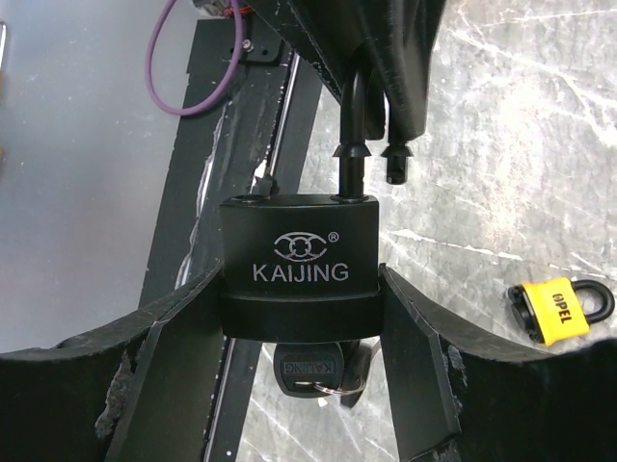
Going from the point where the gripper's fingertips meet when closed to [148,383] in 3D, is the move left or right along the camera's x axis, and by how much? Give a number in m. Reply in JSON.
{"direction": "left", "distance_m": 0.030}

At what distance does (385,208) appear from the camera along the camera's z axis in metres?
0.358

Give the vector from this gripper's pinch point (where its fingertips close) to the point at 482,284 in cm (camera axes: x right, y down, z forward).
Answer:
(15.0, 3.0, 17.8)

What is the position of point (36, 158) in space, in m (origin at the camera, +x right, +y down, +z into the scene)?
(-0.369, -0.093, 0.495)

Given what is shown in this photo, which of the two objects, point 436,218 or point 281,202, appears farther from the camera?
point 436,218

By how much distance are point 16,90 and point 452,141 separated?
576mm

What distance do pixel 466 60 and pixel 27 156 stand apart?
549 mm

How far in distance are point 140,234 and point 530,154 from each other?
1.341 feet

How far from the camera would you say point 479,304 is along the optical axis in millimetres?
327

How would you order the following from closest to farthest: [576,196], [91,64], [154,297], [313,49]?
[313,49] < [576,196] < [154,297] < [91,64]

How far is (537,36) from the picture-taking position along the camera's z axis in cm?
33.3

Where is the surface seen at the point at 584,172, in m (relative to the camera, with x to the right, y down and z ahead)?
(0.224, -0.047, 0.312)

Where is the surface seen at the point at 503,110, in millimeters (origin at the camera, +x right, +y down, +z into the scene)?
(168, -106, 335)

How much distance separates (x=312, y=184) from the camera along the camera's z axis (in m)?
0.382

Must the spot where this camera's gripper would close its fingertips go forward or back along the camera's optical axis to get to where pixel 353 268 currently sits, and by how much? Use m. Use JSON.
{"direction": "back", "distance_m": 0.027}

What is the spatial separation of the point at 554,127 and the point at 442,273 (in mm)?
158

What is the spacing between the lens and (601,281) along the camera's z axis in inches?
11.89

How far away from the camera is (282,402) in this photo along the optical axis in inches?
14.55

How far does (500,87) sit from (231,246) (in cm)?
31.8

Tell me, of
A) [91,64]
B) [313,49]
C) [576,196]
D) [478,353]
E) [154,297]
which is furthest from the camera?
[91,64]

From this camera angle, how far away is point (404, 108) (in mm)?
123

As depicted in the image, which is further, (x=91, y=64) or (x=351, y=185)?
(x=91, y=64)

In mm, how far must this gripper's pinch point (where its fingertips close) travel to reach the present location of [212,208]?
283

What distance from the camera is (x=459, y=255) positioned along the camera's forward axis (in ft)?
1.099

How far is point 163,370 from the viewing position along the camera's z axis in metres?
0.087

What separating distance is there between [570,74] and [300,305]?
1.113 ft

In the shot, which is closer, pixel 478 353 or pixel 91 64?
pixel 478 353
